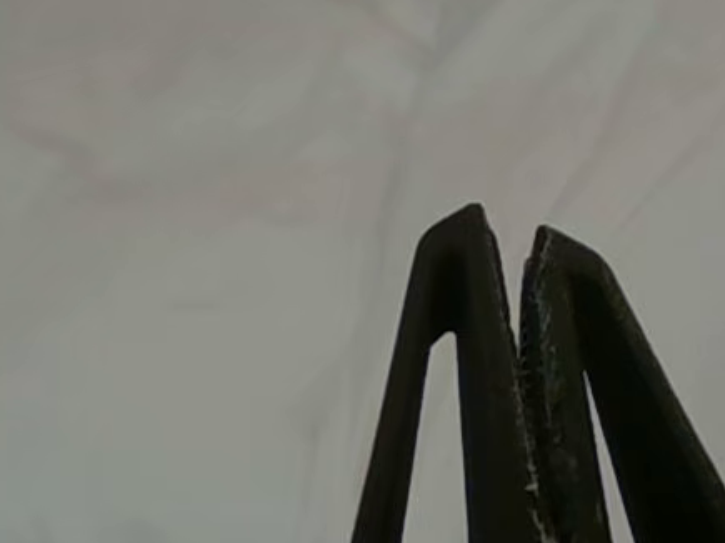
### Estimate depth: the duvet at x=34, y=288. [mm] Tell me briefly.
Approximately 608mm.

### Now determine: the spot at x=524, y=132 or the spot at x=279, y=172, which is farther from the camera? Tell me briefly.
The spot at x=279, y=172, by depth.

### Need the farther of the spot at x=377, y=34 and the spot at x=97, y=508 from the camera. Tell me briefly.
It would be the spot at x=377, y=34.

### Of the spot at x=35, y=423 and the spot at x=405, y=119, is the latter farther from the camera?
yes

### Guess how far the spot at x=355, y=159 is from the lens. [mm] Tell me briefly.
About 593mm.

